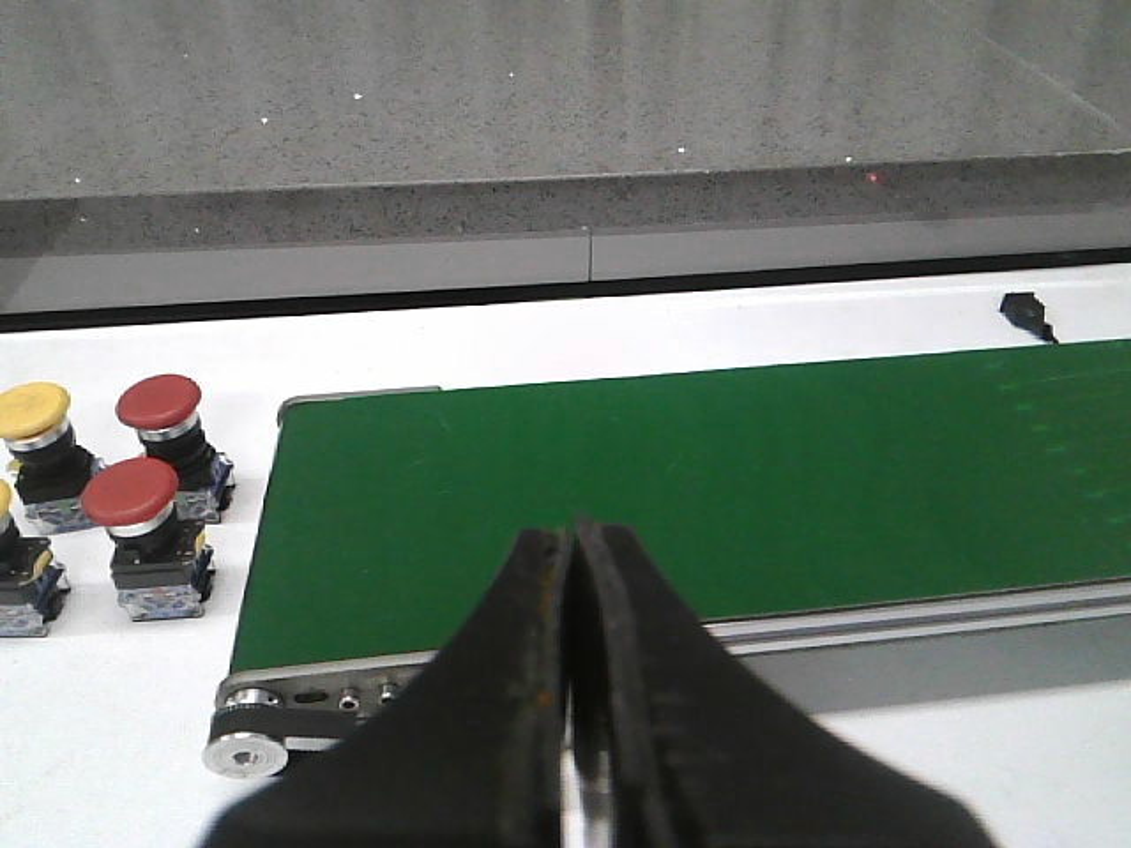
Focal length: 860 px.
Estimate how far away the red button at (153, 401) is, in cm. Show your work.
Real size ~ 3.7 cm
Edges: (119, 401), (198, 401)
Size in pixels = 198 - 119 = 79 px
Depth = focal length * real size / size in pixels = 860 * 3.7 / 79 = 40.3 cm
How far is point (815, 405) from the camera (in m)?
0.421
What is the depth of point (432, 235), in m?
0.581
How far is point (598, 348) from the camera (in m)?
0.573
